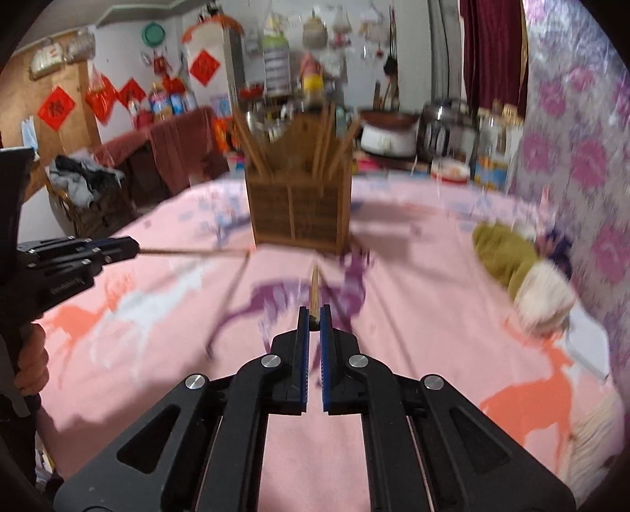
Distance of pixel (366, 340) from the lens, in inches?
Approx. 9 in.
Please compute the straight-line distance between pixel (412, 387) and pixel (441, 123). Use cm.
Approx. 93 cm.
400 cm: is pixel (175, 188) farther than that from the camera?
No.
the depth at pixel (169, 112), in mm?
Approx. 1410 mm.
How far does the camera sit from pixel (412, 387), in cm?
Approx. 7 cm.
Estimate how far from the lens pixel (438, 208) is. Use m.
Approx. 0.48 m.
